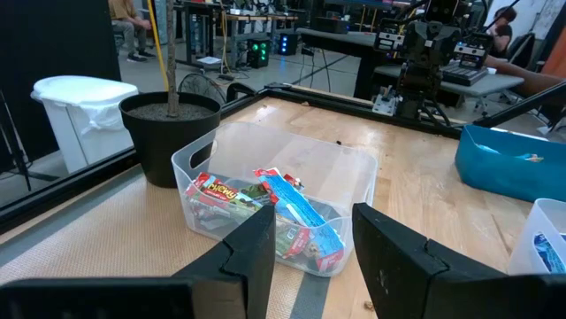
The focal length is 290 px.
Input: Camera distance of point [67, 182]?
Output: Estimated at 0.325 meters.
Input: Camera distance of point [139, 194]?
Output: Estimated at 0.348 meters.
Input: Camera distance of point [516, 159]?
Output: Estimated at 0.417 meters.
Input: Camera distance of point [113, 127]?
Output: Estimated at 1.332 meters.
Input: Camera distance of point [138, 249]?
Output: Estimated at 0.276 meters.
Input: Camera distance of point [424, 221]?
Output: Estimated at 0.367 meters.
